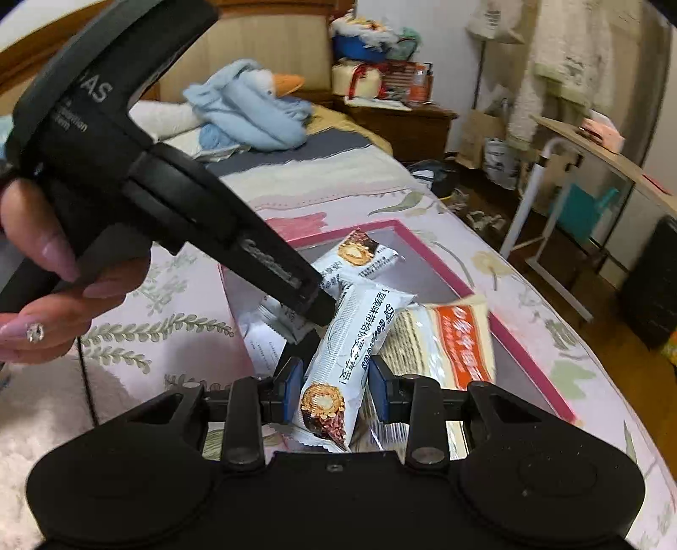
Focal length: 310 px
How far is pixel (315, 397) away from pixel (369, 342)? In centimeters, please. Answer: about 3.4 cm
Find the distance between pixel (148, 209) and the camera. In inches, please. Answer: about 3.2 in
